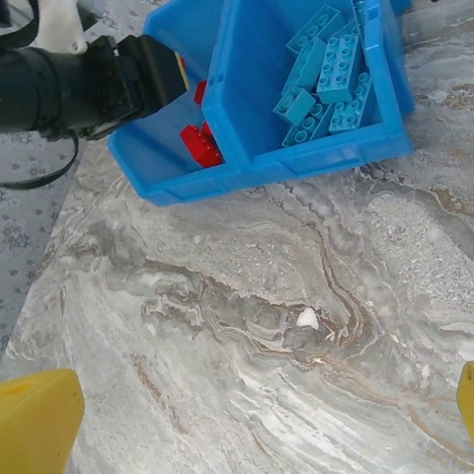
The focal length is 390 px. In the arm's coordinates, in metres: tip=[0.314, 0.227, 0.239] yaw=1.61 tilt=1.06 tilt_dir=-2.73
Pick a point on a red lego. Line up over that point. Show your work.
Red lego: at (201, 147)
Spot straight below the gripper: (452, 420)
Error right in the image ≈ -0.201 m
Error up in the image ≈ 0.304 m
Image right, in the arm's axes = (cos(yaw), sin(yaw)) = (cos(1.61), sin(1.61)) = (-0.039, 0.999)
Image up, in the arm's axes = (-sin(yaw), cos(yaw)) = (-0.999, -0.039)
Move = error right × image right + error up × image up = -0.201 × (-0.039, 0.999) + 0.304 × (-0.999, -0.039) = (-0.296, -0.213) m
Goal = tip + move = (0.314, 0.227) + (-0.296, -0.213) = (0.018, 0.014) m
Distance to move = √((-0.296)² + (-0.213)²) = 0.365 m
Already lined up (within 0.02 m)? 0.365 ≥ 0.02, so no
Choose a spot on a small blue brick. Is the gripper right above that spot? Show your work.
Small blue brick: at (296, 103)
Spot straight below the gripper: (452, 420)
Error right in the image ≈ -0.066 m
Error up in the image ≈ 0.284 m
Image right, in the arm's axes = (cos(yaw), sin(yaw)) = (cos(1.61), sin(1.61)) = (-0.039, 0.999)
Image up, in the arm's axes = (-sin(yaw), cos(yaw)) = (-0.999, -0.039)
Move = error right × image right + error up × image up = -0.066 × (-0.039, 0.999) + 0.284 × (-0.999, -0.039) = (-0.281, -0.077) m
Goal = tip + move = (0.314, 0.227) + (-0.281, -0.077) = (0.033, 0.150) m
Distance to move = √((-0.281)² + (-0.077)²) = 0.291 m
Lined up (within 0.02 m)? 0.291 ≥ 0.02, so no
